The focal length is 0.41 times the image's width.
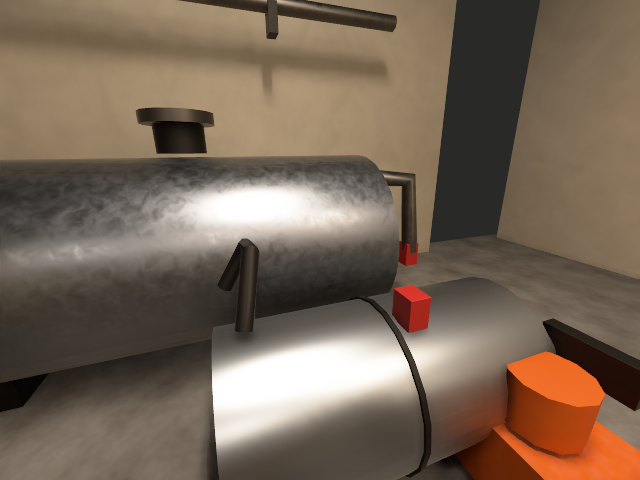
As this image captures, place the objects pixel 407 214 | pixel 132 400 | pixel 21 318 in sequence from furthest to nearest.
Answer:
pixel 407 214 > pixel 132 400 > pixel 21 318

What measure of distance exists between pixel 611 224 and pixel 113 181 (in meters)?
4.421

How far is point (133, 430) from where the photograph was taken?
133.4 cm

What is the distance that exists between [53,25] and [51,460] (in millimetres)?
2674

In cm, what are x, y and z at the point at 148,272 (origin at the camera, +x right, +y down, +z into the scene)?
(-72.6, 13.8, 117.5)

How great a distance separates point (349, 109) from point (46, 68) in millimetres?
2416

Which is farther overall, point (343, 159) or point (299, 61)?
point (299, 61)

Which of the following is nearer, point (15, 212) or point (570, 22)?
point (15, 212)

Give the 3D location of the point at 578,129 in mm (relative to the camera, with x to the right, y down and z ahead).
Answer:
(2950, -1261, 3168)

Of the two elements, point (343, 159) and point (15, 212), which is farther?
point (343, 159)

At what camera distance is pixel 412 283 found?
2.803 metres

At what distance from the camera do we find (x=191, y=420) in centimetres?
138.1

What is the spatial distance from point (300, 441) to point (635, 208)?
393.3 centimetres

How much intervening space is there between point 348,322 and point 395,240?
735 millimetres

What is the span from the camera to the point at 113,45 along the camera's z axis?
208.8 cm

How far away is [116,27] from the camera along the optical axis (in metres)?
2.066

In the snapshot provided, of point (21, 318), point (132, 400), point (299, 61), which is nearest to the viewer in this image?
point (21, 318)

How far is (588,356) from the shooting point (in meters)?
0.965

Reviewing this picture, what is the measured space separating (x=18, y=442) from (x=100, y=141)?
1.994 meters

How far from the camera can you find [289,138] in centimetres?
270.0

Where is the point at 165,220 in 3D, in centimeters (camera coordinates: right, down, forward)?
(-67.4, -8.5, 121.1)

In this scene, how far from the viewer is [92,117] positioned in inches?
85.11

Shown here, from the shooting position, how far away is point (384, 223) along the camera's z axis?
5.043 feet
